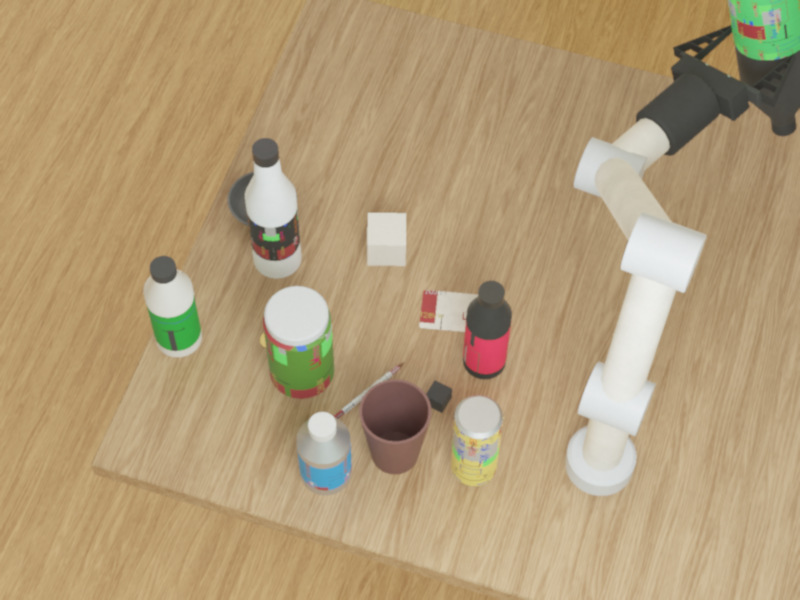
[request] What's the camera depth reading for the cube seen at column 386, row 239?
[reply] 1.95 metres
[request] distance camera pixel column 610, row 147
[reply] 1.77 metres
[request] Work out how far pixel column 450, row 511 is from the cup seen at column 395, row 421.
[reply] 0.12 metres
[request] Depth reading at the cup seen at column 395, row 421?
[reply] 1.85 metres
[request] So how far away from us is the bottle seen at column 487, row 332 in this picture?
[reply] 1.81 metres
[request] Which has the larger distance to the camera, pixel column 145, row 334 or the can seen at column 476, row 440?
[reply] pixel column 145, row 334
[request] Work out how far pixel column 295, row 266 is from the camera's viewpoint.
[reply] 1.97 metres
